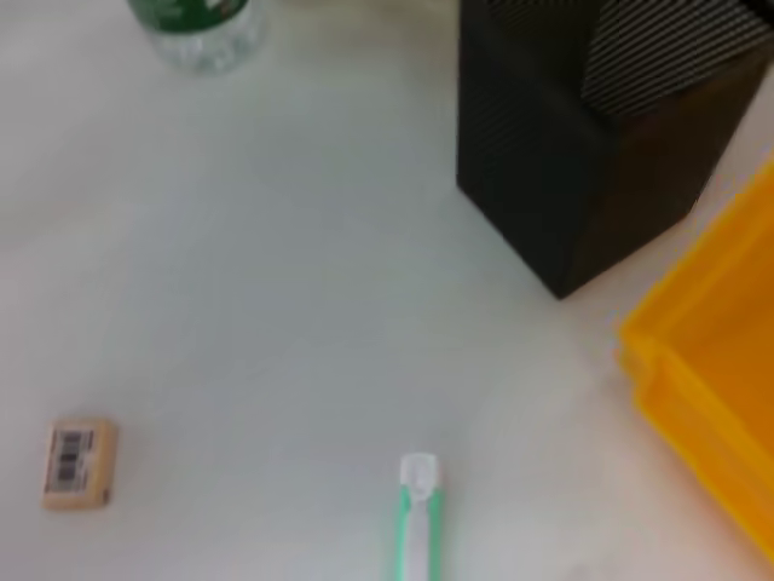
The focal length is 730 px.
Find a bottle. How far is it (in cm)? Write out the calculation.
Location: (200, 35)
Edges: (149, 36), (259, 36)
Size in the image = 259 − 149 = 110 px
True size ≈ 5.1 cm
Distance = focal length × true size / size in the image = 730 × 5.1 / 110 = 33.8 cm
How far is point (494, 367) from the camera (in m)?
0.288
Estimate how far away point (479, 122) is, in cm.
26.5
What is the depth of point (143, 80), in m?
0.363
